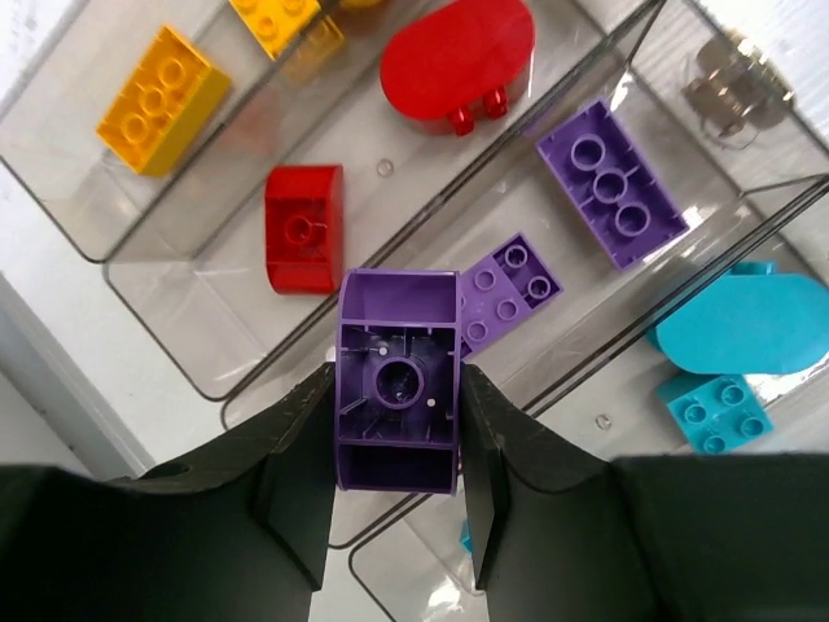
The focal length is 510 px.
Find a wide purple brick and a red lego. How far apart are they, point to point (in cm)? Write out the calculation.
Wide purple brick: pixel (508, 285), depth ≈ 21.7 cm
Red lego: pixel (303, 195), depth ≈ 22.6 cm
Offset across the image ≈ 9.8 cm
Depth offset = 22.6 − 21.7 = 0.9 cm
Total distance = √(offset across the image² + depth offset²) = √(9.8² + 0.9²) = 9.8 cm
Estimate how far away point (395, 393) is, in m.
0.140
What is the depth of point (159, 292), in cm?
27.3
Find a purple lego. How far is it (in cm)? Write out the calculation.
Position in the image: (591, 156)
Opposite edges: (568, 121), (654, 250)
Apparent size = √((654 − 568)² + (250 − 121)²) = 155 px
Physical size ≈ 6.3 cm
Depth = focal length × physical size / apparent size = 510 × 6.3 / 155 = 20.7 cm
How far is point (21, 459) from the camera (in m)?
0.330
